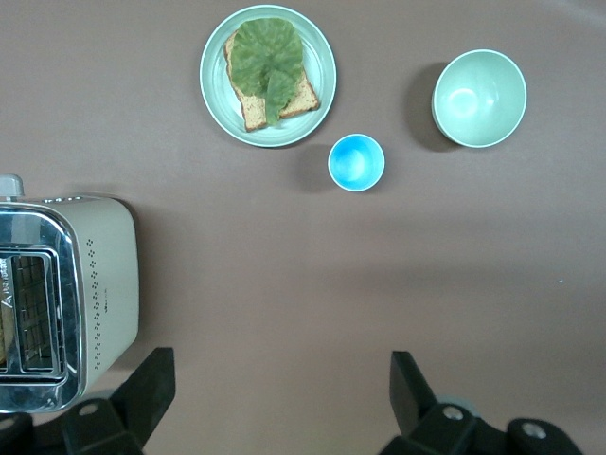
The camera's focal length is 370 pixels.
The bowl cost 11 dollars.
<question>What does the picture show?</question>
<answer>A top-down view of a grey-brown surface with a toaster, a plate holding bread topped with a green leaf, a blue cup and a pale green bowl, with black gripper fingers at the bottom edge.</answer>
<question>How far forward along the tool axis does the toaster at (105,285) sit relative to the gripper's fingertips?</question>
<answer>30.6 cm.</answer>
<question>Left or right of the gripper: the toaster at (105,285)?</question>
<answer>Left.</answer>
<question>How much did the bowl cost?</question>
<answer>11 dollars</answer>
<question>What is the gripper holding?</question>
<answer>The gripper isn't holding anything.</answer>
